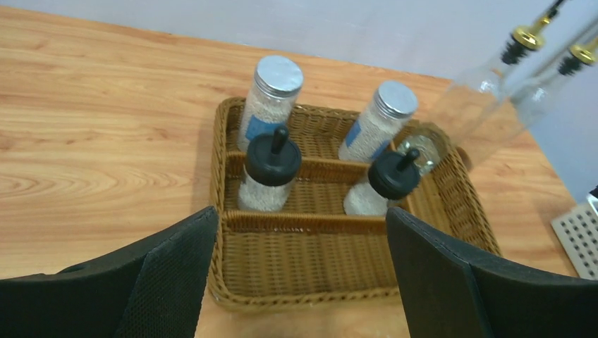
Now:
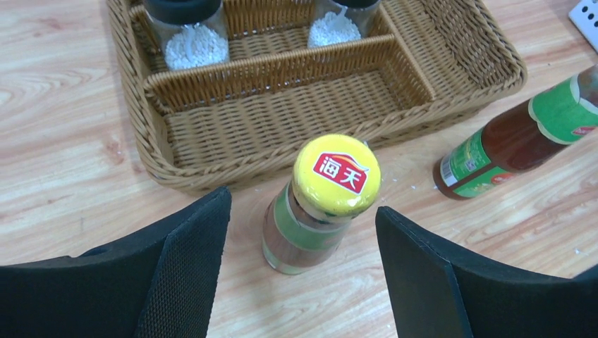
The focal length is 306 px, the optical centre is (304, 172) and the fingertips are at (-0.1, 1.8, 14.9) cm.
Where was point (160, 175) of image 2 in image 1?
[217, 296]
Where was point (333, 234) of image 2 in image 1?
out of view
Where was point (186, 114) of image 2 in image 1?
[240, 235]
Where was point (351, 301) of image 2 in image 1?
out of view
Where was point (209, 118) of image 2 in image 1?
[256, 243]
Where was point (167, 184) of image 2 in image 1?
[221, 305]
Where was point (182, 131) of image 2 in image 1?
[234, 249]
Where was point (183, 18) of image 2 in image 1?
[267, 181]
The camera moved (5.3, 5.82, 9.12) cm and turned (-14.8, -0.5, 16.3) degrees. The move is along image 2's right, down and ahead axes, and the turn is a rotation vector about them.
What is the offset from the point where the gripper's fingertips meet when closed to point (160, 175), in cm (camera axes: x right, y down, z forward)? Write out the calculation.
Same point in image 1: (217, 296)
Lens distortion: small
Without the rotation = (217, 296) rotated by (14.8, 0.5, -16.3) degrees = (251, 229)
Parallax in x = 251 - 160 = 91 px
Pixels from centre = 251 - 304 = -53 px
Depth = (focal length * move right - pixels from centre * move ahead) / parallax = (306 * 5.3 - (-53) * 9.12) / 91 = (1621.8 - (-483.36)) / 91 = 2105.16 / 91 = 23.1 cm
Right of the camera = (x - centre x) * depth / focal length = (160 - 304) * 23.1 / 306 = -10.9 cm
Down from the camera = (y - centre y) * depth / focal length = (175 - 172) * 23.1 / 306 = 0.2 cm
Offset = (right, down, depth) - fingertips = (-10.9, 0.2, 23.1) - (-0.1, 1.8, 14.9) = (-10.8, -1.6, 8.2) cm
Between the fingers? no
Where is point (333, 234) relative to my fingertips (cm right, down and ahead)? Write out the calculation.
Same point in image 1: out of view, so can't triangulate
Depth ≈ 13.7 cm
Right of the camera = (x - centre x) * depth / focal length = (333 - 304) * 13.7 / 306 = 1.3 cm
Down from the camera = (y - centre y) * depth / focal length = (234 - 172) * 13.7 / 306 = 2.8 cm
Offset = (right, down, depth) - fingertips = (1.3, 2.8, 13.7) - (-0.1, 1.8, 14.9) = (1.4, 1.0, -1.2) cm
Between the fingers? yes
